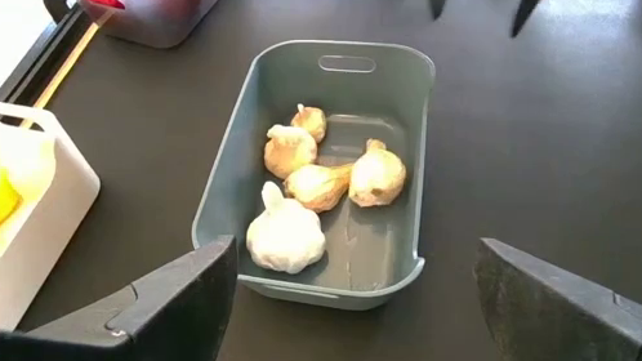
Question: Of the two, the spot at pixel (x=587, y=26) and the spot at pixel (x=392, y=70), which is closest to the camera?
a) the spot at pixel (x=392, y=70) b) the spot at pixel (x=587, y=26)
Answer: a) the spot at pixel (x=392, y=70)

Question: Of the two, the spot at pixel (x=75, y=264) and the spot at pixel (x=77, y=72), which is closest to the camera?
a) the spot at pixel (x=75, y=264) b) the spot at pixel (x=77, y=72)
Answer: a) the spot at pixel (x=75, y=264)

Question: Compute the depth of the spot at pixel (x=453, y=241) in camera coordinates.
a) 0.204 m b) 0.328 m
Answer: b) 0.328 m

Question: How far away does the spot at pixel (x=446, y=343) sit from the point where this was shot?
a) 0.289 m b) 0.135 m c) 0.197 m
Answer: a) 0.289 m

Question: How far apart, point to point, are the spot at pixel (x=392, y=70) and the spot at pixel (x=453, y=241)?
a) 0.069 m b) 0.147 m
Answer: b) 0.147 m

